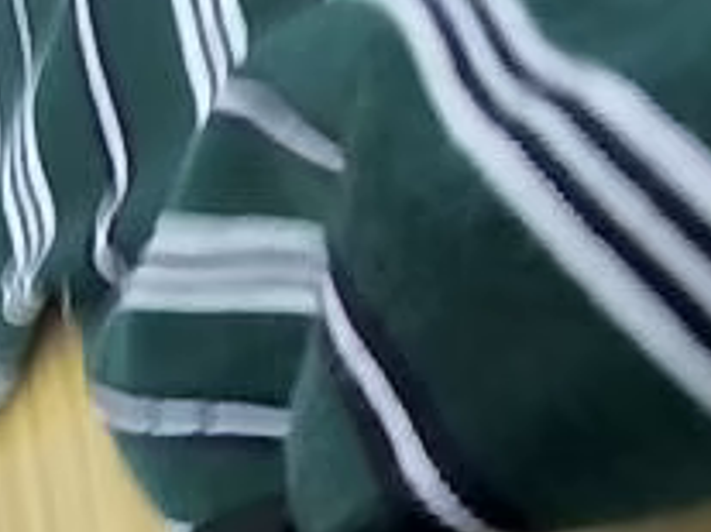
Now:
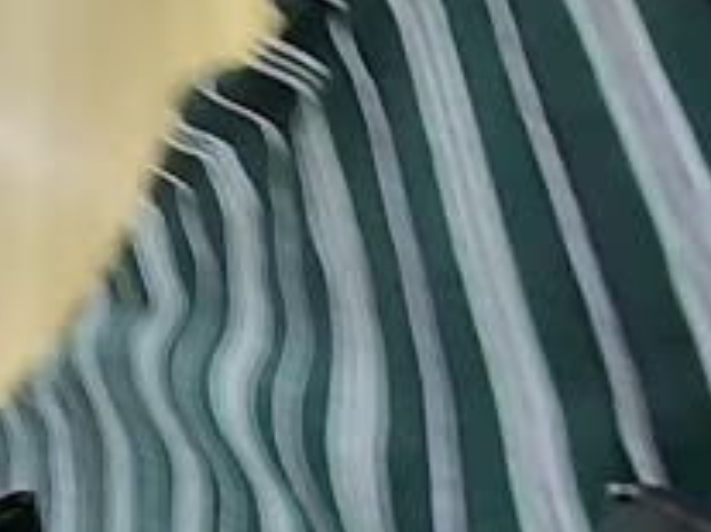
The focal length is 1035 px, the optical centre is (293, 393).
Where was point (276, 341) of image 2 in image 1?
out of view
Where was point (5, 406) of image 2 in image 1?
out of view
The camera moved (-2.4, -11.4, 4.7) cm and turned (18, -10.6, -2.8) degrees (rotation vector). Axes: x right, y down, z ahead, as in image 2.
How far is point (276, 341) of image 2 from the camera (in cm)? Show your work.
Match in image 1: out of view, so can't triangulate
Depth ≈ 22.3 cm
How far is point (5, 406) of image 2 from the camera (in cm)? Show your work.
Match in image 1: out of view, so can't triangulate
Depth ≈ 34.9 cm
